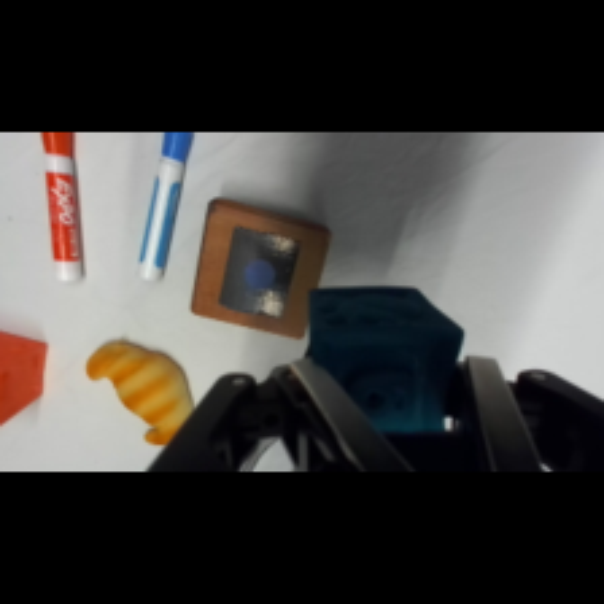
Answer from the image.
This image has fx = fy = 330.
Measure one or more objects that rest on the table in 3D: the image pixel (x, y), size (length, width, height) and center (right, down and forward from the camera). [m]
1. blue marker: [176, 146], [0.115, 0.021, 0.016], [-0.106, -0.074, 0.256] m
2. red marker: [60, 157], [0.111, 0.017, 0.016], [-0.183, -0.072, 0.256] m

